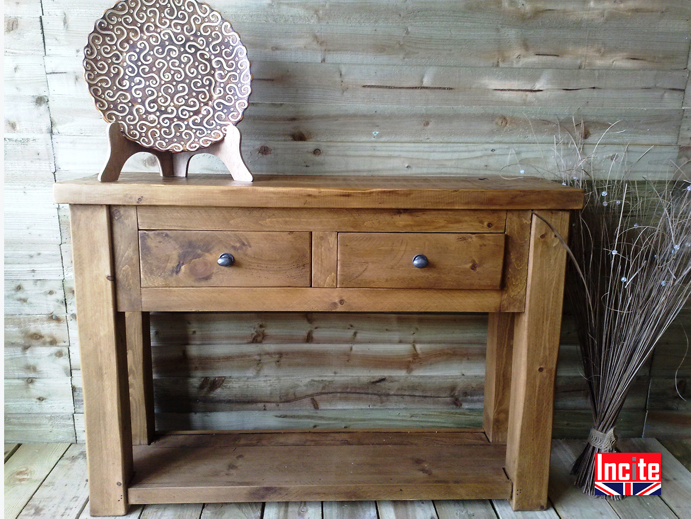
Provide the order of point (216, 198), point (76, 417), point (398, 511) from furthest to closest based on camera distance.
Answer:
1. point (76, 417)
2. point (398, 511)
3. point (216, 198)

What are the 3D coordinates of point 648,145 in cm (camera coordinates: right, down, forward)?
(105, -40, 179)

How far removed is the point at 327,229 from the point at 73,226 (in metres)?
0.66

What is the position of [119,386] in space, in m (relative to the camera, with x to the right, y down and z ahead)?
(-0.63, 0.36, 1.44)

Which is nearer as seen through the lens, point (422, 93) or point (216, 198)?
point (216, 198)

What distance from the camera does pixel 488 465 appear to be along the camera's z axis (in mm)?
1629

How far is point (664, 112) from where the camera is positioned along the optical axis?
177 centimetres

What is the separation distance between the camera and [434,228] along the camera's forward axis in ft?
4.50

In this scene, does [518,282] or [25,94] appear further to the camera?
[25,94]

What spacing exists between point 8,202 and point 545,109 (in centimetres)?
184

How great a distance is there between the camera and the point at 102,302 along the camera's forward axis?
138 cm

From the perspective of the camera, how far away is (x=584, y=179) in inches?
70.6

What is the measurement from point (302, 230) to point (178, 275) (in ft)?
1.14

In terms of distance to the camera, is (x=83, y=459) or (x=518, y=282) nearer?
(x=518, y=282)

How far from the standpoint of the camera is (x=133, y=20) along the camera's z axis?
1.44 m

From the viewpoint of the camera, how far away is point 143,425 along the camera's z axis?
1.72 m

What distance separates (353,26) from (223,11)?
42cm

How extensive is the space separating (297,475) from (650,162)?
1587 mm

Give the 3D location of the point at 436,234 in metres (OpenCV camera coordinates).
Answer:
(0.24, -0.07, 1.38)

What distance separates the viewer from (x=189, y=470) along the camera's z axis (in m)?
1.58

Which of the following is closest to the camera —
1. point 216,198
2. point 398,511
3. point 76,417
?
point 216,198

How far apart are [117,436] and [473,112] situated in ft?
4.90

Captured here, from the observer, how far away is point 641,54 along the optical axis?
5.66 ft
